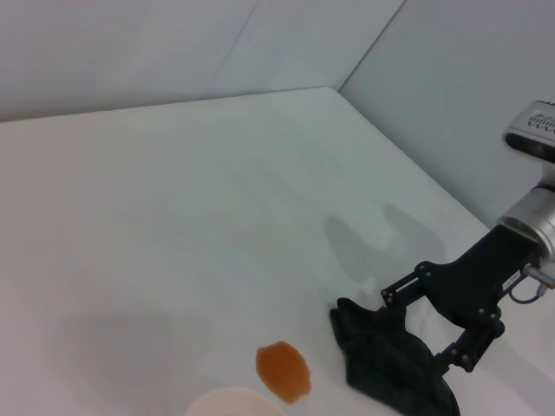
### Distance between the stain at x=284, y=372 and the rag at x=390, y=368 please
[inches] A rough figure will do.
4

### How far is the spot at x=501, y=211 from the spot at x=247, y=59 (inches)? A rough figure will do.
19

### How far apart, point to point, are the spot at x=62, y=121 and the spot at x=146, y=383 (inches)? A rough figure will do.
10

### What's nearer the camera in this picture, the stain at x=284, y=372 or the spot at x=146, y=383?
spot at x=146, y=383

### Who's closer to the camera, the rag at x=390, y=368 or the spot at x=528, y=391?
rag at x=390, y=368

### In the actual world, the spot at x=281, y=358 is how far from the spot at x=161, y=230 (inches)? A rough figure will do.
6

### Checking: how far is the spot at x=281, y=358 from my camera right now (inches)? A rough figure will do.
16

